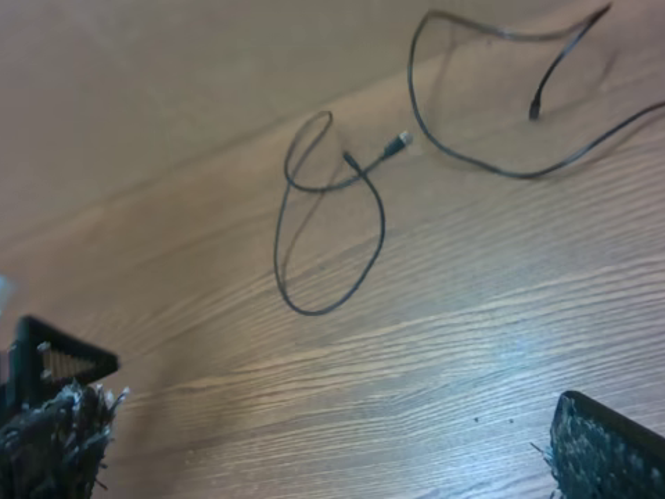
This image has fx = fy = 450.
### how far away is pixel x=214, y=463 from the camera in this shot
51.2 centimeters, roughly.

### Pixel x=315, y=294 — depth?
I'd say 55.2 centimeters.

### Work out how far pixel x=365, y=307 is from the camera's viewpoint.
Close to 51.9 centimeters.

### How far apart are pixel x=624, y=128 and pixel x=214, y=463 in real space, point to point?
About 59.0 centimeters.

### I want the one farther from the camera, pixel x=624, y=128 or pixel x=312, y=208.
Pixel x=312, y=208 sits farther back.

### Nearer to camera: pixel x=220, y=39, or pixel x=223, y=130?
Looks like pixel x=220, y=39.

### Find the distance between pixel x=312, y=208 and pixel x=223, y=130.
About 22.4 centimeters.

